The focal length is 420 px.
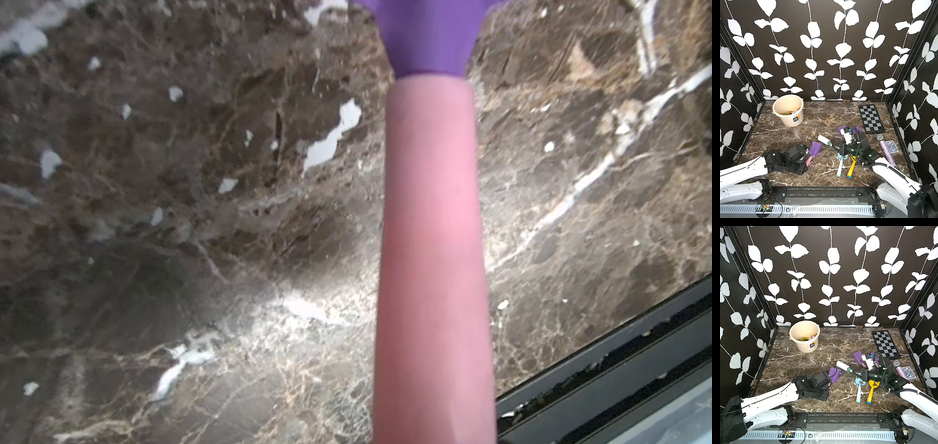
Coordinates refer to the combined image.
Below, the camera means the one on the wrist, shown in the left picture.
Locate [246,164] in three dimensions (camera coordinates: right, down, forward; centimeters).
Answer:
(-3.9, -2.0, 16.5)

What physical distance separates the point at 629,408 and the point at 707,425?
0.187ft

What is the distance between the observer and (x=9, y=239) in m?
0.16

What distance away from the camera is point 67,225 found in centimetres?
16.2

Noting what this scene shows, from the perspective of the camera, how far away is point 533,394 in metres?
0.20

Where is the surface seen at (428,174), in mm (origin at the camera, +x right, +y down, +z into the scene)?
(13, -8, 71)

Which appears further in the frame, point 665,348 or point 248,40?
point 665,348

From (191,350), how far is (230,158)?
0.07 m

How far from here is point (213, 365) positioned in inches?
6.96

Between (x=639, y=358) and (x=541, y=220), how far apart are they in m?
0.10

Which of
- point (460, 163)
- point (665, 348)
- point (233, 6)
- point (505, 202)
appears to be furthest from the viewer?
point (665, 348)

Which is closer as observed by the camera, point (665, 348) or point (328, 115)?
point (328, 115)

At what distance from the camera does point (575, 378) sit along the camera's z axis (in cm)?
20.9

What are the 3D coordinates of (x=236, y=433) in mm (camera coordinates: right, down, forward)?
(-48, 82, 183)

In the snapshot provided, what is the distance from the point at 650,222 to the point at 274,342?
187 millimetres

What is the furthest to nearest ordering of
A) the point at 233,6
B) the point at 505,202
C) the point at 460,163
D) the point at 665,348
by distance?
1. the point at 665,348
2. the point at 505,202
3. the point at 233,6
4. the point at 460,163

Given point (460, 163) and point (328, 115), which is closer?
point (460, 163)

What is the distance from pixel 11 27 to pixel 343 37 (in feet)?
0.34

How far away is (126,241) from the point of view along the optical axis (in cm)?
16.5

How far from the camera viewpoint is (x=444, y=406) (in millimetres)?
67

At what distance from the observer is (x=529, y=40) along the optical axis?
0.551ft

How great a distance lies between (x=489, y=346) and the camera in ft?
0.24

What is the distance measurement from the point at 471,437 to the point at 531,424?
0.543 ft
